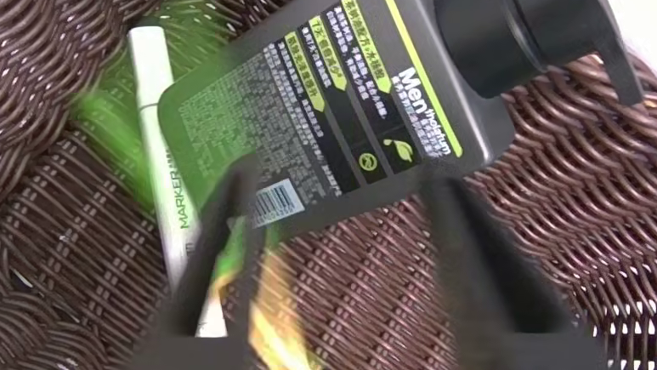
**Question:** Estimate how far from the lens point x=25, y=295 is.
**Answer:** 188mm

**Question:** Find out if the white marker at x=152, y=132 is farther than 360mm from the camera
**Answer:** Nope

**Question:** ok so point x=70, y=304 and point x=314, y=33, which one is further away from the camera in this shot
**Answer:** Point x=70, y=304

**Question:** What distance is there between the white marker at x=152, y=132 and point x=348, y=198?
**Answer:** 83mm

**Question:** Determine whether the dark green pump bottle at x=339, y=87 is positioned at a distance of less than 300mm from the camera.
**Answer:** Yep

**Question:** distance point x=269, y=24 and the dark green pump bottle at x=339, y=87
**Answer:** 29mm

